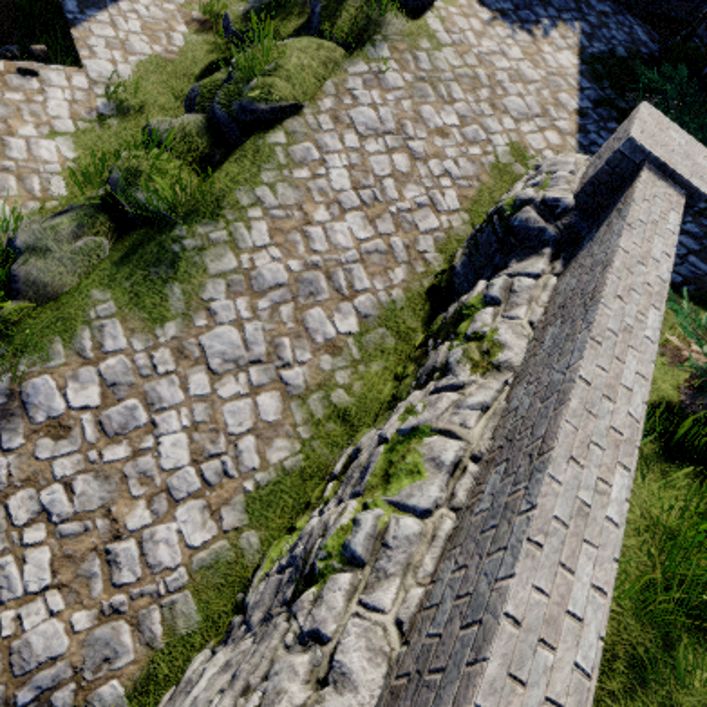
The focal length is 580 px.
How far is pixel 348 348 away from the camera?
688 centimetres

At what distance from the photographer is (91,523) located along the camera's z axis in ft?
18.7

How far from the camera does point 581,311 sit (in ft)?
13.5

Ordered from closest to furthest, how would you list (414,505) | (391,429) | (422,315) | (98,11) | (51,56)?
1. (414,505)
2. (391,429)
3. (422,315)
4. (51,56)
5. (98,11)

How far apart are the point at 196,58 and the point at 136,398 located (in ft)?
22.6

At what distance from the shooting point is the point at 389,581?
356 cm

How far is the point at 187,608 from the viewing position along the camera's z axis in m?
5.59

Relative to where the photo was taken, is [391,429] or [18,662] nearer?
[391,429]

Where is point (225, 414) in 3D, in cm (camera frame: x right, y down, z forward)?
(-130, 62, 627)

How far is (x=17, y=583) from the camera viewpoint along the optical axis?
544 centimetres

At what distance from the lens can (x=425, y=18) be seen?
9.45 meters

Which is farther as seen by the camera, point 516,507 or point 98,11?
point 98,11

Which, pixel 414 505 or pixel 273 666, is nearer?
pixel 273 666

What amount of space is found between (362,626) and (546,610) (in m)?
1.24

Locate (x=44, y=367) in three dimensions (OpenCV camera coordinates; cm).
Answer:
(-295, 12, 601)

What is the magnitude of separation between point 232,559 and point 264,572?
2.16ft

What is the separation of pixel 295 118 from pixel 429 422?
5.26 metres

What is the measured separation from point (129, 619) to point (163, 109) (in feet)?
24.0

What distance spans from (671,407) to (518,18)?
893 centimetres

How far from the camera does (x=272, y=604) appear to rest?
4454 mm

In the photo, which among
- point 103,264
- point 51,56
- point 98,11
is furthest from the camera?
point 98,11

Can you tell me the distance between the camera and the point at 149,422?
609 cm

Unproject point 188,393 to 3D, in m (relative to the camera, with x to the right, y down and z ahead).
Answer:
(-1.66, 0.39, 6.26)
